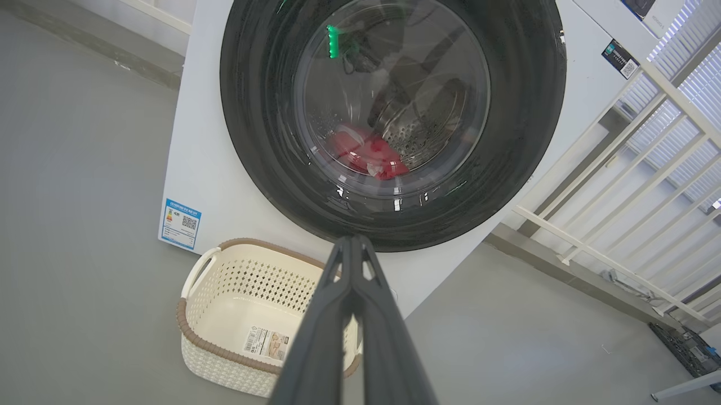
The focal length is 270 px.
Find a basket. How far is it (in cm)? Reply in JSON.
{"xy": [244, 302], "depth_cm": 53.0}
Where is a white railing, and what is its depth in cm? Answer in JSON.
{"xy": [659, 248], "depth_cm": 120.1}
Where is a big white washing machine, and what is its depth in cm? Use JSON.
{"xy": [436, 106], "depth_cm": 43.3}
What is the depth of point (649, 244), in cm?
119.4
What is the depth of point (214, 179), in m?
0.464
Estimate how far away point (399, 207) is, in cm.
46.6
